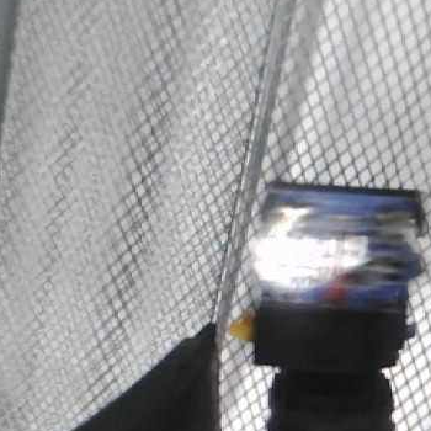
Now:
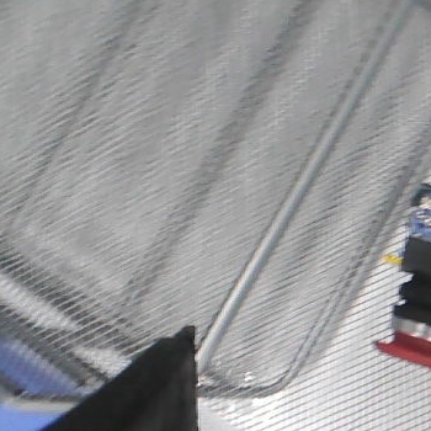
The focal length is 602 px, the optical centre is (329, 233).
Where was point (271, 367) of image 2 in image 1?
out of view
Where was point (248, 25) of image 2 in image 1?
out of view
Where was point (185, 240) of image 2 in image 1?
out of view
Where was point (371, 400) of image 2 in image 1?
out of view
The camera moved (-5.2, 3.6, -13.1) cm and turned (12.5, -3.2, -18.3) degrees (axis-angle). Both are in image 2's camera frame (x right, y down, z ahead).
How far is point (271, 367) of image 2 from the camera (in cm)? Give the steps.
Same point in image 1: out of view, so can't triangulate
Depth by eye ~ 38.7 cm
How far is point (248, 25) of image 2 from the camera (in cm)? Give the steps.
Same point in image 1: out of view, so can't triangulate
Depth by eye ~ 38.7 cm
